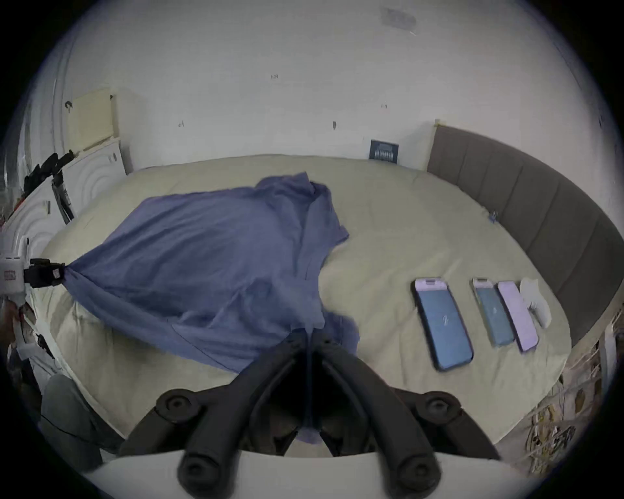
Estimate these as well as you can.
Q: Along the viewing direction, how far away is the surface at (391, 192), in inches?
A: 21.0 in.
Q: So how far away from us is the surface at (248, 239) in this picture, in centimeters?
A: 29.7 cm.
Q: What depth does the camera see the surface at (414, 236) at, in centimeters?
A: 36.0 cm.
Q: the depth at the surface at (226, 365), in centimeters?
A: 15.5 cm.
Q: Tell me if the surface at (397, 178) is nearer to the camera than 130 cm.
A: Yes.
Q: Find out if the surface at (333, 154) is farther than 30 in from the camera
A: Yes.
